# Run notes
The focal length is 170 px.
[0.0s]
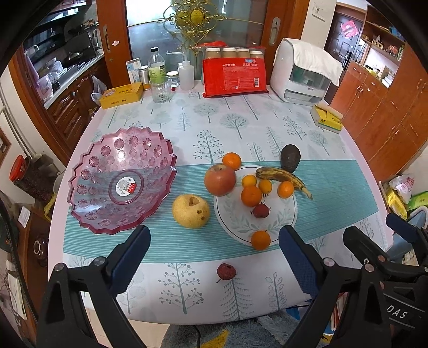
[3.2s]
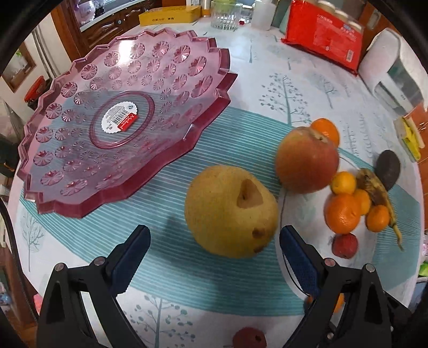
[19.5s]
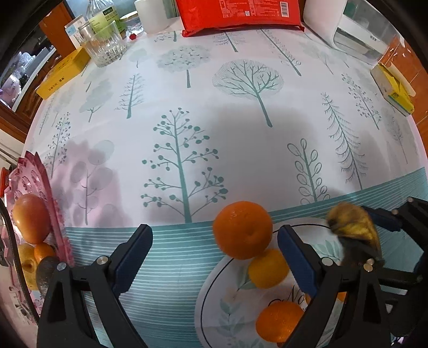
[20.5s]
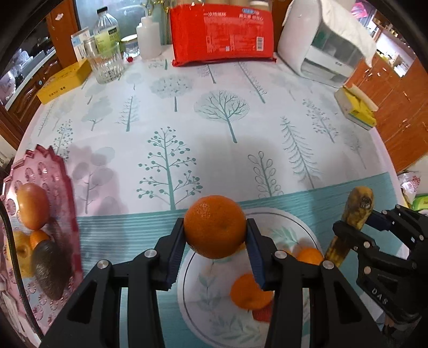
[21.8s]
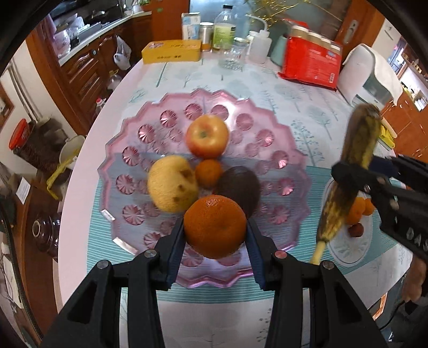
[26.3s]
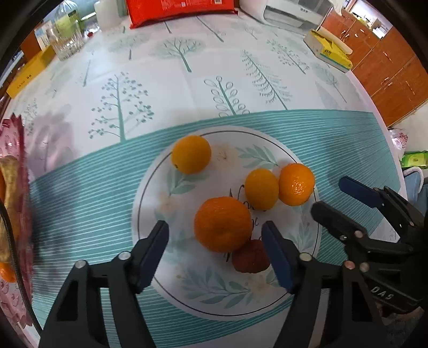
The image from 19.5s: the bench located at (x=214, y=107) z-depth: 172 mm.
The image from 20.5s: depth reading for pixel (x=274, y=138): 248 mm.
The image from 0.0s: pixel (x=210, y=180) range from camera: 333 mm.
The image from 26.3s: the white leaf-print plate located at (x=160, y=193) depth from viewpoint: 144 mm.
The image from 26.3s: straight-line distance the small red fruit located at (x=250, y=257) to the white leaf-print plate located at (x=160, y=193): 95 mm.
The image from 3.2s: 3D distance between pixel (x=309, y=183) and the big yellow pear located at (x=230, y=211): 84 mm.
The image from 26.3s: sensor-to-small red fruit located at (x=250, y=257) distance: 116 mm.
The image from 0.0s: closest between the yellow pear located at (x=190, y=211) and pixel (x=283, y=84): The yellow pear located at (x=190, y=211).
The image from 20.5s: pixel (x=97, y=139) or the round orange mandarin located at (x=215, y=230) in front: The round orange mandarin located at (x=215, y=230).
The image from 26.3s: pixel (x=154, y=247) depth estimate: 84 mm.
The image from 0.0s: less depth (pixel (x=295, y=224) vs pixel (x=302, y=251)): Pixel (x=302, y=251).
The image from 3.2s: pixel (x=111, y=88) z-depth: 187 mm.
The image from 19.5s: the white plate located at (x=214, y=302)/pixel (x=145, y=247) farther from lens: The white plate located at (x=214, y=302).
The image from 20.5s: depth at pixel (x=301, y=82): 346 mm.
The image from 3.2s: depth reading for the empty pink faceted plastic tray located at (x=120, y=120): 174 mm.
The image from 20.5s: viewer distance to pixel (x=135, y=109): 246 mm.
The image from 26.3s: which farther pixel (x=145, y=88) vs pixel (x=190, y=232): Pixel (x=145, y=88).
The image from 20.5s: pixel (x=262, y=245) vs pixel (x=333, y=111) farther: Pixel (x=333, y=111).
